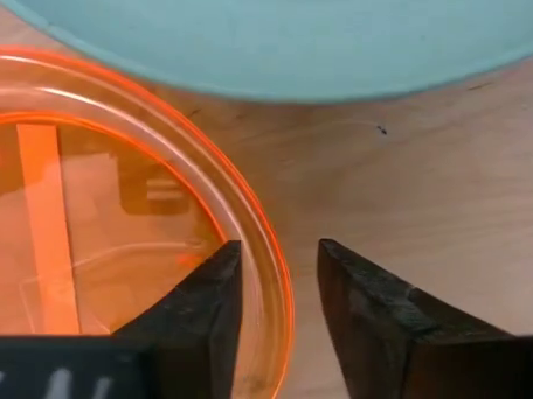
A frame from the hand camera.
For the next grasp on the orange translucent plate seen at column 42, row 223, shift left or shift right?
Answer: left
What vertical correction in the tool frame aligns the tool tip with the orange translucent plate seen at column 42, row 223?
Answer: 0.2cm up
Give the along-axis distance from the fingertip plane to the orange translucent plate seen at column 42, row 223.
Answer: 1.9cm
